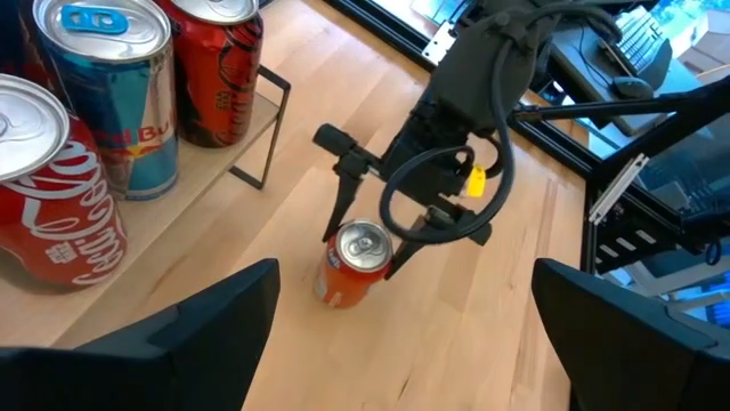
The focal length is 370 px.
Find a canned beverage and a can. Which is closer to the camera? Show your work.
Canned beverage: at (62, 230), depth ≈ 16.8 cm
Can: at (358, 256), depth ≈ 33.7 cm
Depths: 16.8 < 33.7
Closer to the camera: canned beverage
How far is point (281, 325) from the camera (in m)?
0.403
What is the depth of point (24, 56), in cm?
19.0
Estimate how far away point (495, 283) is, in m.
0.544
